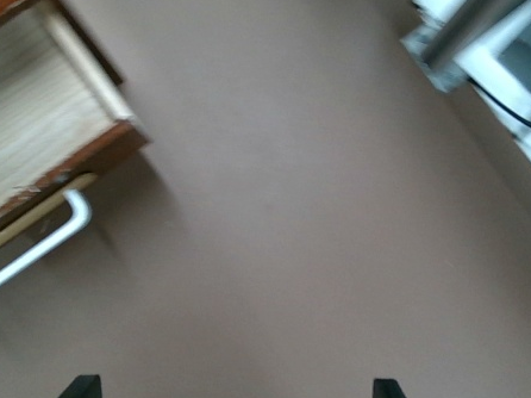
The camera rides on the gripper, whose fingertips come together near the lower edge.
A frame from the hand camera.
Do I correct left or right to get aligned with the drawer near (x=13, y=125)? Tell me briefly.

Left for the drawer.

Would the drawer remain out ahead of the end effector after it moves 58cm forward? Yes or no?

No.

